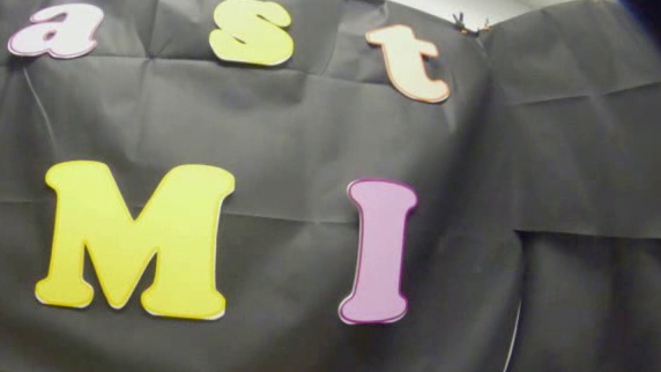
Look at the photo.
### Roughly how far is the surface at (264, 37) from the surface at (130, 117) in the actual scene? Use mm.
403 mm.

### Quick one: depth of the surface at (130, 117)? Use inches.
25.2 in.

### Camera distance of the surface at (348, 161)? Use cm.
76.9 cm.

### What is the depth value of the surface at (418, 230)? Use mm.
763 mm.

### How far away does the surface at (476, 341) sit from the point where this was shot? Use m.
0.749 m.

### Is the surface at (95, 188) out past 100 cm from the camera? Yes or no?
No.

